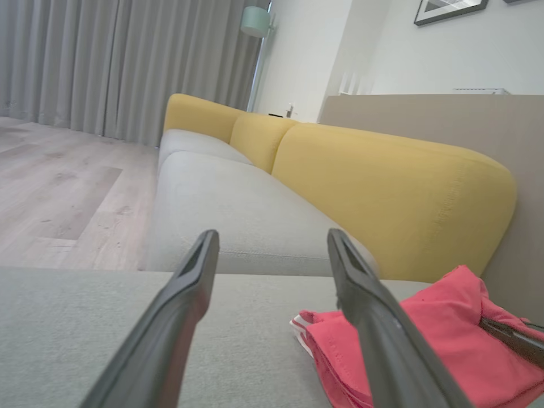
What is the direct line distance between the surface at x=128, y=55 and the surface at x=290, y=211? Answer in cm. Tell me briefly.
Close to 310.9 cm.

distance the surface at x=234, y=255 and the surface at x=176, y=31
Answer in cm. Tell me briefly.
roughly 332.0 cm

Estimate the depth separation of the surface at x=176, y=31 relative to the surface at x=234, y=255. Answer in cm. Tell me briefly.
I'd say 248.0 cm.

